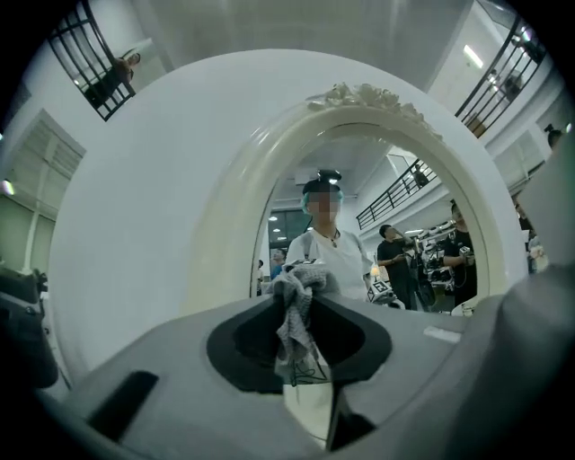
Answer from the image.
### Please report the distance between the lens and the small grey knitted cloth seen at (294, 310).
0.098 metres

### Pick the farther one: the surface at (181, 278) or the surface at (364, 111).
the surface at (364, 111)

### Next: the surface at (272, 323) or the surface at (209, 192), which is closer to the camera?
the surface at (272, 323)

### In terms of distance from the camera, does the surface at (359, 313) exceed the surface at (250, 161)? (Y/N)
N

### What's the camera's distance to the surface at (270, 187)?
0.138 metres

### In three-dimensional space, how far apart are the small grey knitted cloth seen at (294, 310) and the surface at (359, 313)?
0.052 metres

